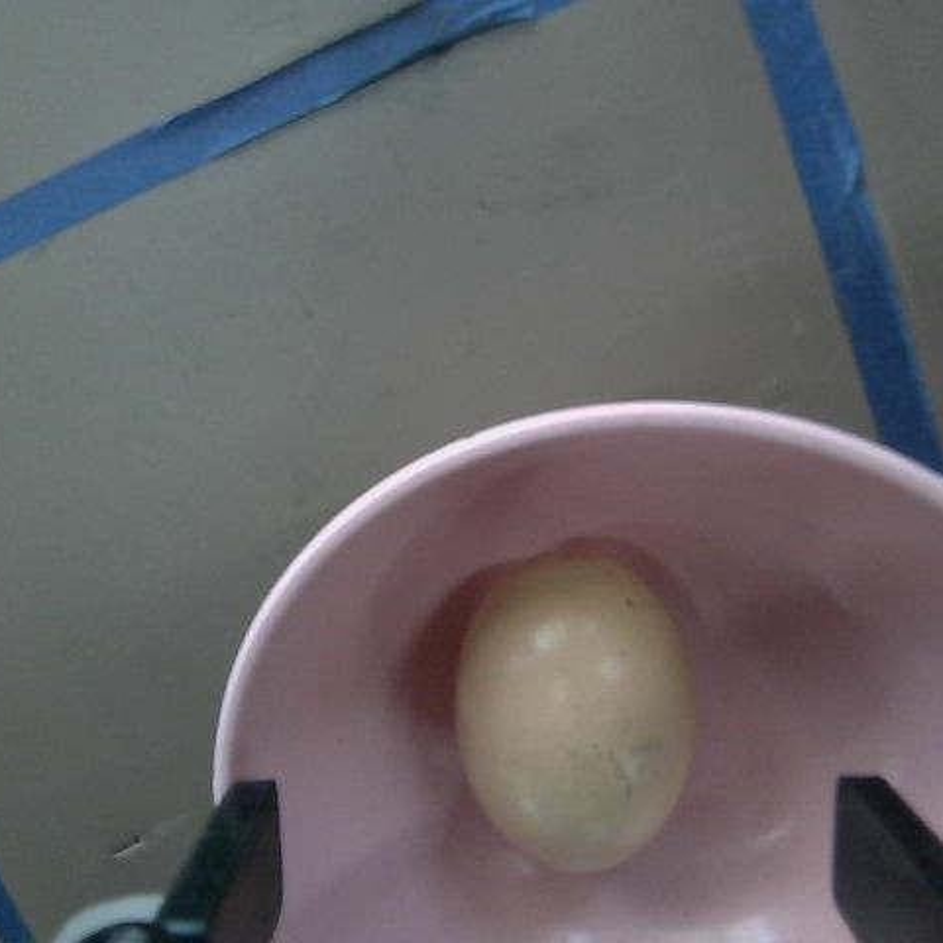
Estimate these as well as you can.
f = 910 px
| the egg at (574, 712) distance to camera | 15 cm |
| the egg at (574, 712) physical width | 4 cm |
